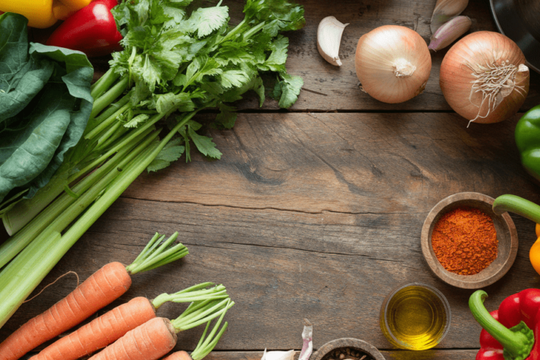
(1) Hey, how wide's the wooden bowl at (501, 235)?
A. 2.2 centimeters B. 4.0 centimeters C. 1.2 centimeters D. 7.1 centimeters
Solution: D. 7.1 centimeters
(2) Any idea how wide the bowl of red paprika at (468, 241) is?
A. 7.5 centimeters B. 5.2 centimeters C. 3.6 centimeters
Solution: A. 7.5 centimeters
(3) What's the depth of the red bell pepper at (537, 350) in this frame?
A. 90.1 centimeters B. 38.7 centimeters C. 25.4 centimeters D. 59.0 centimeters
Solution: B. 38.7 centimeters
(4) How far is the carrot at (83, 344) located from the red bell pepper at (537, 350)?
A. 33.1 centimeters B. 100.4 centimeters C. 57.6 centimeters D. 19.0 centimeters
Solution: A. 33.1 centimeters
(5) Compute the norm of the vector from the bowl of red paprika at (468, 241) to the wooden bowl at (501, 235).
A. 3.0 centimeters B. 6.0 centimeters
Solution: A. 3.0 centimeters
